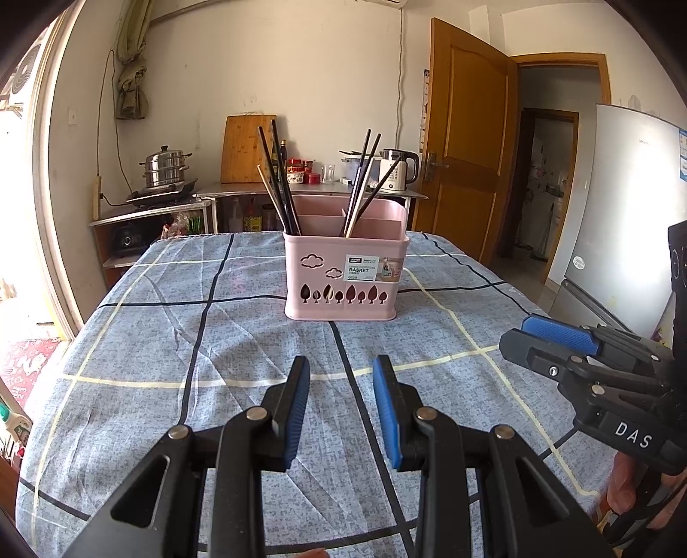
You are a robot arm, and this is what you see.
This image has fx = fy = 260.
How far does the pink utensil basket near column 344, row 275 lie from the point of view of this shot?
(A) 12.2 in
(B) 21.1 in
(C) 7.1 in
A
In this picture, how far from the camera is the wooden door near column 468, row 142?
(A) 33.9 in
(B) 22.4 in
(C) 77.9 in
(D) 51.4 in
D
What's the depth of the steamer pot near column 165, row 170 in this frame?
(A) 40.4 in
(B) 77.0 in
A
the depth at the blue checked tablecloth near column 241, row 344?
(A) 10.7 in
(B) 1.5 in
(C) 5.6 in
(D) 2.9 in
A
